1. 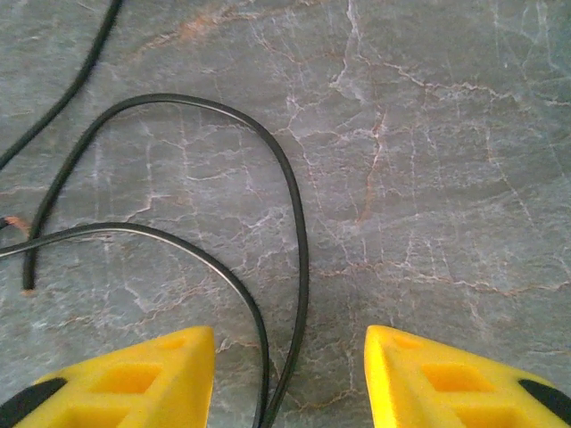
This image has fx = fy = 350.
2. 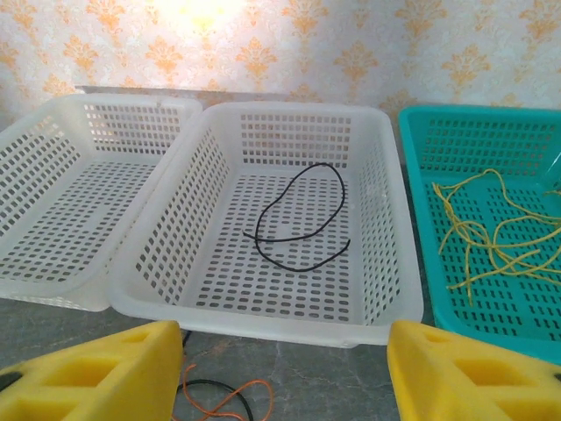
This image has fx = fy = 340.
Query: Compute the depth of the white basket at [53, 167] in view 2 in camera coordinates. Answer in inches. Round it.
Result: 21
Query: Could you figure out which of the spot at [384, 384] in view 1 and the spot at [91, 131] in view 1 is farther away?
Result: spot at [91, 131] in view 1
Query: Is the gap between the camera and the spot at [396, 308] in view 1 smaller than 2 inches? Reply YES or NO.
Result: NO
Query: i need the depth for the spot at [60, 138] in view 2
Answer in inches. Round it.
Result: 21
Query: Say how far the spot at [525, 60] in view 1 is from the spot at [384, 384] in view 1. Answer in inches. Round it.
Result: 5
